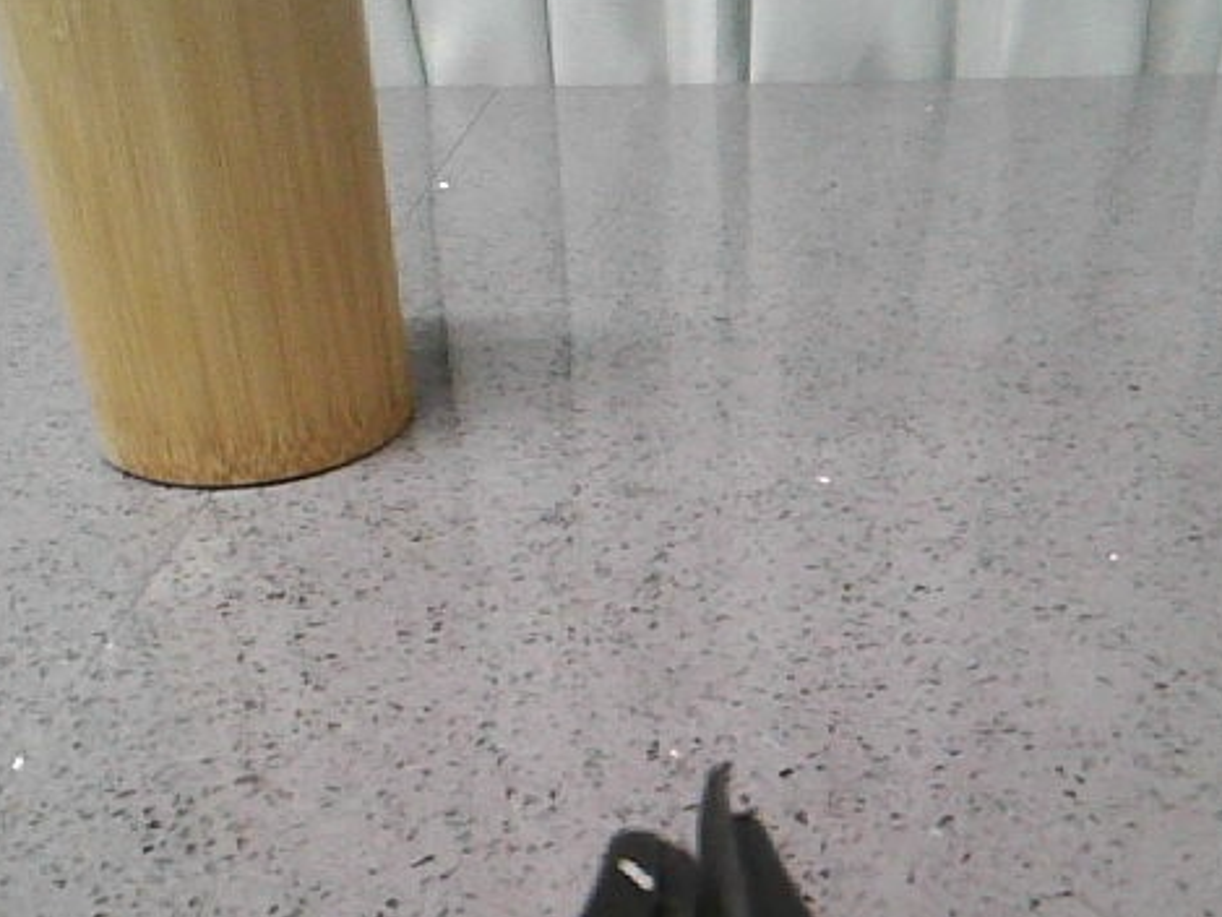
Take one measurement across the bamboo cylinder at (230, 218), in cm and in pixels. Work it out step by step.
Real size ≈ 7.6 cm
Opposite edges: (47, 242), (386, 198)
Size in the image = √((386 − 47)² + (242 − 198)²) = 342 px
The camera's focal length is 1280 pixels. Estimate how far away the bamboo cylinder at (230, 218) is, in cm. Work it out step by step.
Depth = focal length × real size / size in the image = 1280 × 7.6 / 342 = 28.4 cm
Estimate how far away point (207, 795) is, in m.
0.219
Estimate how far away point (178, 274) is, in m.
0.285
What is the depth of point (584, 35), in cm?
70.7
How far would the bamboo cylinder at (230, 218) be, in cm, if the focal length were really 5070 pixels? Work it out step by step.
Depth = focal length × real size / size in the image = 5070 × 7.6 / 342 = 112.7 cm
